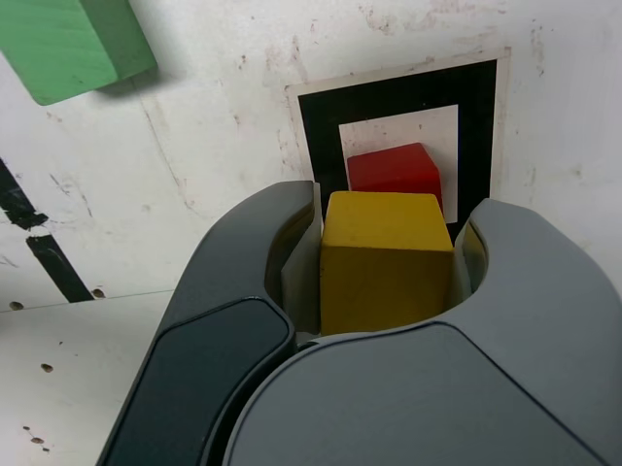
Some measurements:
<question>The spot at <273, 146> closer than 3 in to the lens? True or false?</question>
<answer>false</answer>
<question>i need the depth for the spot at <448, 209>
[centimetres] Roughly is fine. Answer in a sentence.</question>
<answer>The distance between the lens and the spot at <448, 209> is 23 cm.</answer>
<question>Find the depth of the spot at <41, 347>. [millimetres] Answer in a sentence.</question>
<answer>The distance between the lens and the spot at <41, 347> is 294 mm.</answer>
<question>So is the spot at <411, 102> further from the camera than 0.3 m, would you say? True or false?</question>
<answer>false</answer>
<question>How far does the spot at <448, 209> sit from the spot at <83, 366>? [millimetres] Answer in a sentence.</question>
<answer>As the crow flies, the spot at <83, 366> to the spot at <448, 209> is 305 mm.</answer>
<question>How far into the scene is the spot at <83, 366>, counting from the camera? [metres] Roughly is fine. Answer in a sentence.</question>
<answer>In this image, the depth of the spot at <83, 366> is roughly 0.31 m.</answer>
